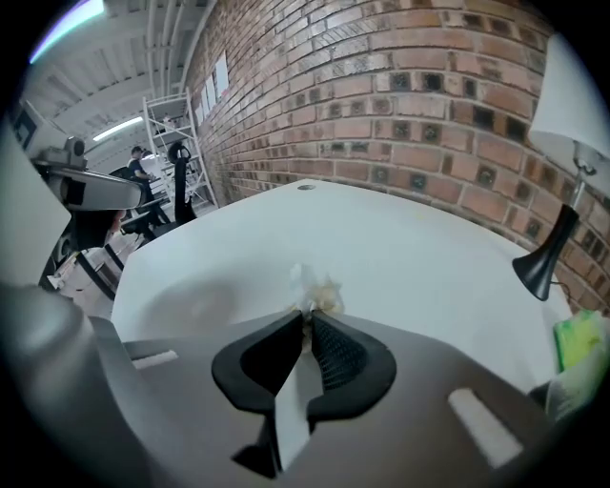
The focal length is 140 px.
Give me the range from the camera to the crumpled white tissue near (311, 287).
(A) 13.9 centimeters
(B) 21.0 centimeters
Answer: A
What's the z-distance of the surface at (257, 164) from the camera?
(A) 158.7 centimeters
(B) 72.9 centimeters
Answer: B
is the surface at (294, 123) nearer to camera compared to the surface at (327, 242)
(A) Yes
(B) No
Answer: B
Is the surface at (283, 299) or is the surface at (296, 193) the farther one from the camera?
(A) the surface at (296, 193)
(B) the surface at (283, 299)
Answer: A
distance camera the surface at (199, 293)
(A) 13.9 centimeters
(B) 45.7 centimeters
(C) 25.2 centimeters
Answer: A
